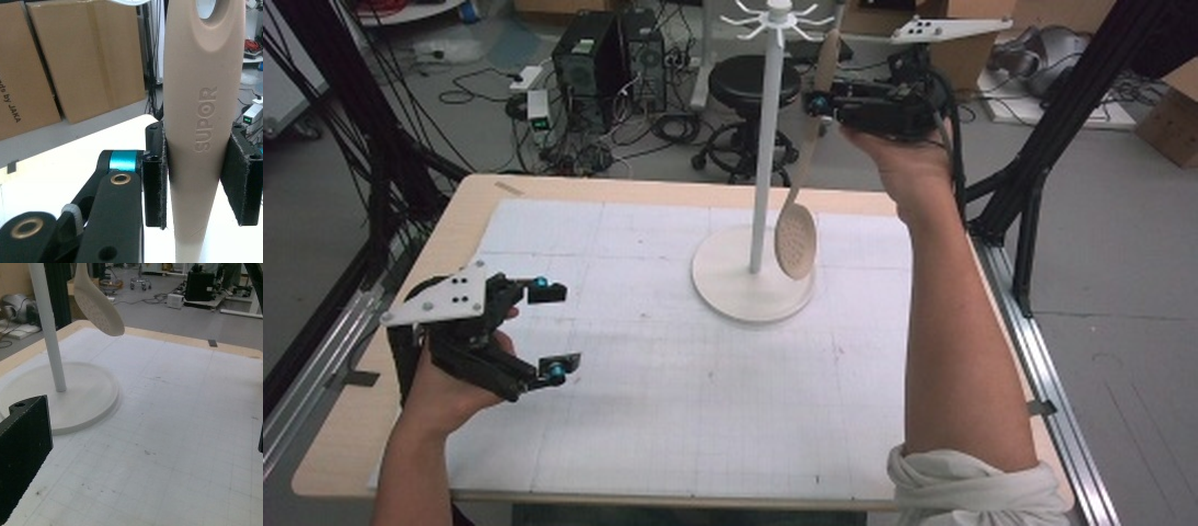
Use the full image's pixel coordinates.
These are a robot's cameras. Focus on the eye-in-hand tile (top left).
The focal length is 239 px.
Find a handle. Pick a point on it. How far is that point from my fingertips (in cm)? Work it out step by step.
Where the fingertips would meet: pixel (187, 145), depth: about 11.2 cm
Handle: pixel (199, 137), depth: about 8.3 cm
Ahead = object depth - fingertip depth = 8.3 - 11.2 = -2.9 cm
Right of the fingertips: about 0.2 cm
Down from the fingertips: about -0.4 cm
Straight-line distance = sqrt(ahead^2 + right^2 + down^2) = sqrt((-2.9)^2 + 0.2^2 + (-0.4)^2) = 2.9 cm
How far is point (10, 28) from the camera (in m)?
1.535
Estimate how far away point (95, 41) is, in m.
1.801
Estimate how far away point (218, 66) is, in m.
0.070
